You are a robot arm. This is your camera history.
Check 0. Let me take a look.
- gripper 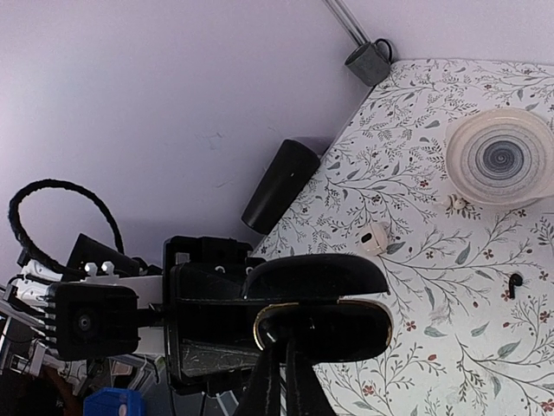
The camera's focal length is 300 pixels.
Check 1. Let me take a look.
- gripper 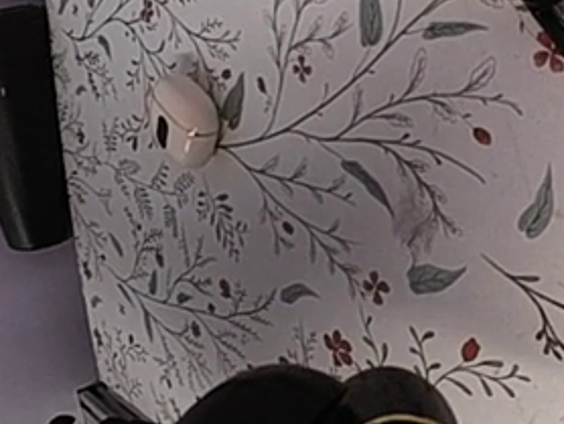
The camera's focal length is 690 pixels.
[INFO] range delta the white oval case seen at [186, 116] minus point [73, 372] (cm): -34
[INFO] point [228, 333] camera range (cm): 41
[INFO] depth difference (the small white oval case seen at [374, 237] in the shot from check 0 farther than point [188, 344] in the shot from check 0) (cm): 29
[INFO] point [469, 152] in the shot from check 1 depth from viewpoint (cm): 24
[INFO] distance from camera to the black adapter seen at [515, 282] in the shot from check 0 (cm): 26
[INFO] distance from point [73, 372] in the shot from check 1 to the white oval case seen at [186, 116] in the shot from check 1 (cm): 44
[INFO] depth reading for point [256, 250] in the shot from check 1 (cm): 37
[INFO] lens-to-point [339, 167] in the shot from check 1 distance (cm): 30
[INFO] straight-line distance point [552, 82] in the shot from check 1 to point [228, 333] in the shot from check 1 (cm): 26
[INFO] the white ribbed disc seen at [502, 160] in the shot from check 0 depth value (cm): 35
